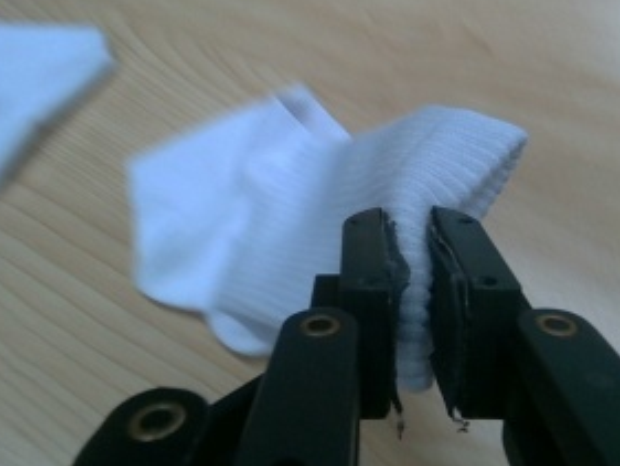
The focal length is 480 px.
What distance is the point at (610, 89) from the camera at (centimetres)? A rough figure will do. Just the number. 19
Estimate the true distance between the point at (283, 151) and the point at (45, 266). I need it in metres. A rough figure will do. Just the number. 0.11
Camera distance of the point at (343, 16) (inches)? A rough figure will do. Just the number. 9
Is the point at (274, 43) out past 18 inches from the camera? No.
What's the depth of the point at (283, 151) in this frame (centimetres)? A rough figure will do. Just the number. 21
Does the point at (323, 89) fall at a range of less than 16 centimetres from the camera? No.
